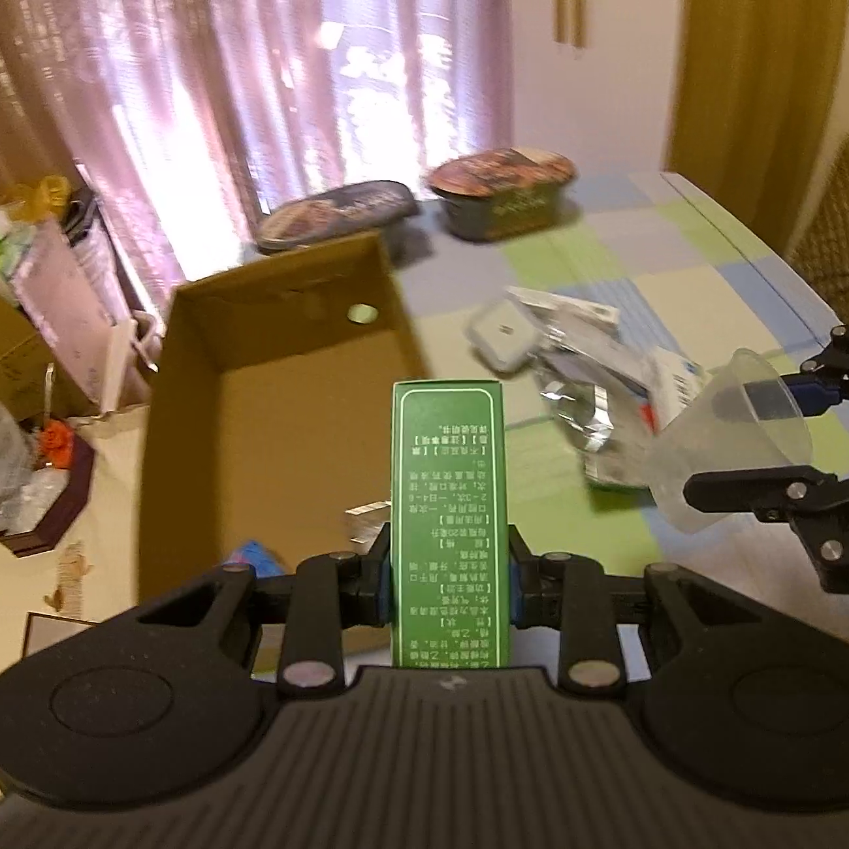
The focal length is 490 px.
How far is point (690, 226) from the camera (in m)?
0.666
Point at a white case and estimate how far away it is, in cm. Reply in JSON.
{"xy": [507, 333], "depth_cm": 47.2}
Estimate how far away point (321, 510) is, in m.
0.404
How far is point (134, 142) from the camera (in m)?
1.070
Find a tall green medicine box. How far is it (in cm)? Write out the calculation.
Pixel: (446, 516)
Edge pixels: (390, 524), (507, 524)
Size in pixels = 507 - 390 = 117 px
Real size ≈ 3.0 cm
Depth = focal length * real size / size in pixels = 490 * 3.0 / 117 = 12.6 cm
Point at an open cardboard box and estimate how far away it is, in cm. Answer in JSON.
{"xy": [279, 418], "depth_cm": 46.8}
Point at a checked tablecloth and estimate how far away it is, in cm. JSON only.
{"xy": [692, 223], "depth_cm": 67.1}
